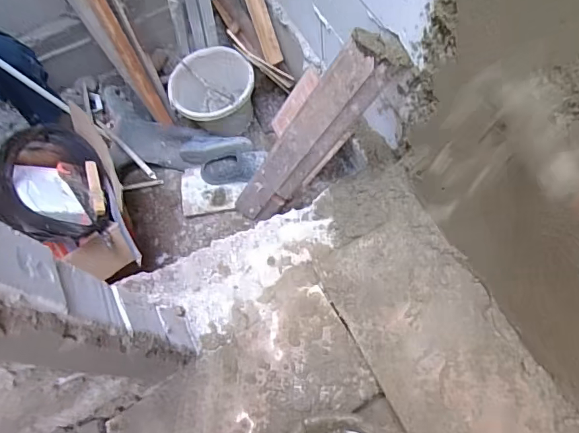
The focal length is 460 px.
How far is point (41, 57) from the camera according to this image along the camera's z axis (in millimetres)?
1675

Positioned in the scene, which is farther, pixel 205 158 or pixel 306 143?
pixel 205 158

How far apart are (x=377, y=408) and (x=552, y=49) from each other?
92.5 centimetres

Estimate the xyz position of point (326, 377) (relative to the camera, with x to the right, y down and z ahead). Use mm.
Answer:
(92, 396, 1129)

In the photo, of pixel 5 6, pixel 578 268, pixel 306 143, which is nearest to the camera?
pixel 578 268

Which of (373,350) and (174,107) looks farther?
(174,107)

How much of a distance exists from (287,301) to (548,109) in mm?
763

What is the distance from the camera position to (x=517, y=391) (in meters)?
1.049

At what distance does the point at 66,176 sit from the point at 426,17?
1.123 meters

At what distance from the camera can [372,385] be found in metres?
1.094

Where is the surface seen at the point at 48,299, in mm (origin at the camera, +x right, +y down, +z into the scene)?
(-309, 107, 588)

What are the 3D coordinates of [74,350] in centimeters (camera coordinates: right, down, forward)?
(-33.1, 20.7, 70.6)

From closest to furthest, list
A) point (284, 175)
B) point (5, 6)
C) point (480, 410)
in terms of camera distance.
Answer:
point (480, 410)
point (284, 175)
point (5, 6)

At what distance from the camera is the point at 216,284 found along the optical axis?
1268 millimetres

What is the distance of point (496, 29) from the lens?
26.18 inches

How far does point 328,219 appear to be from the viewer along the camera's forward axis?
1.304m

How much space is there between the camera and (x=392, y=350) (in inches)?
43.47

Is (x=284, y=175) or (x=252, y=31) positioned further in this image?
(x=252, y=31)

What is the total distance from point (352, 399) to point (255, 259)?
1.456ft

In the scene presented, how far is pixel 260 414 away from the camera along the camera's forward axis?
1115mm

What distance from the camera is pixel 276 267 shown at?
4.103 ft

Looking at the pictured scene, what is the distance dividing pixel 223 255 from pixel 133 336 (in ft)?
1.659

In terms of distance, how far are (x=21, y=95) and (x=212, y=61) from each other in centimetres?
62.2
